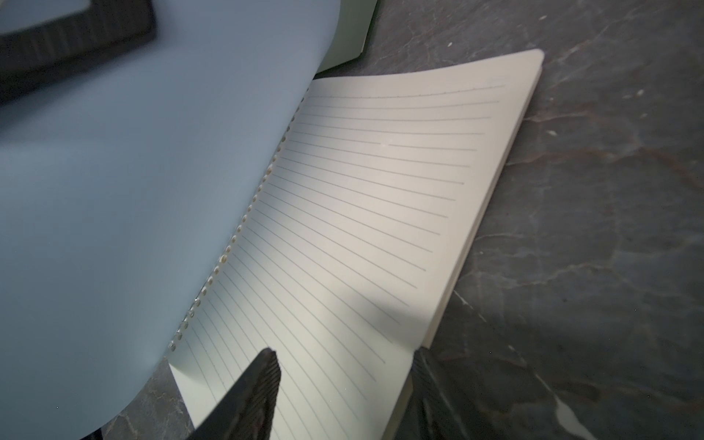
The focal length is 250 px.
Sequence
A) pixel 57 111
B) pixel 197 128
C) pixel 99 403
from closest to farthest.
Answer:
pixel 57 111 → pixel 197 128 → pixel 99 403

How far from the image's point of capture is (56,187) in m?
0.086

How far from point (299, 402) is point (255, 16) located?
0.173 m

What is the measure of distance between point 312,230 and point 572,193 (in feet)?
0.415

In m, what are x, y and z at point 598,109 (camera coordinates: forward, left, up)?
(0.100, -0.103, 0.042)

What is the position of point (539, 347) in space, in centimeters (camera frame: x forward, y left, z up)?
(8.6, -6.9, -4.2)

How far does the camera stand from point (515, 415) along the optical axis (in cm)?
8.4

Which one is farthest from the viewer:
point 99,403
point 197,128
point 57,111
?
point 99,403

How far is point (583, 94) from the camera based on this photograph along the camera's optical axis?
104 millimetres

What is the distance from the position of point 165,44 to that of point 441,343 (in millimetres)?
152

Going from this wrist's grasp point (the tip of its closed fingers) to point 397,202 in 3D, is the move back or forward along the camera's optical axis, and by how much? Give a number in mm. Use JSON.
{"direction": "forward", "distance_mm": 34}

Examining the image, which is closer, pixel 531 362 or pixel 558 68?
pixel 531 362

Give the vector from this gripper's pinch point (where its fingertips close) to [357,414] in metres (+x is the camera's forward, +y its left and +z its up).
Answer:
(0.013, -0.005, -0.030)

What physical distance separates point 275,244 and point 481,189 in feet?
0.429

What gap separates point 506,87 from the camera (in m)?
0.121

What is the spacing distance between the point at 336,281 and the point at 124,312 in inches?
4.24

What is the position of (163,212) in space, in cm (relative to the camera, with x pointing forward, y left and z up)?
(11.6, 8.6, 0.3)

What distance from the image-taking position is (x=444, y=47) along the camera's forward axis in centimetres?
15.8

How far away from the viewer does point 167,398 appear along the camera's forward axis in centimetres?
20.7

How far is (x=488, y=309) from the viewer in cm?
9.8

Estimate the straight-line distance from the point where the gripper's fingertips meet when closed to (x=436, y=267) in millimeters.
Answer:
53

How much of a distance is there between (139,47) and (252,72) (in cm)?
4.5

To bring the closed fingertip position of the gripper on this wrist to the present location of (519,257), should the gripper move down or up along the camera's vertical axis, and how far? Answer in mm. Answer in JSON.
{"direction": "up", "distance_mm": 36}

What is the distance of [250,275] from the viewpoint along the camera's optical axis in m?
0.179

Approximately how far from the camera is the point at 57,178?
85mm

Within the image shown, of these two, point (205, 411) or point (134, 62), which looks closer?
point (134, 62)
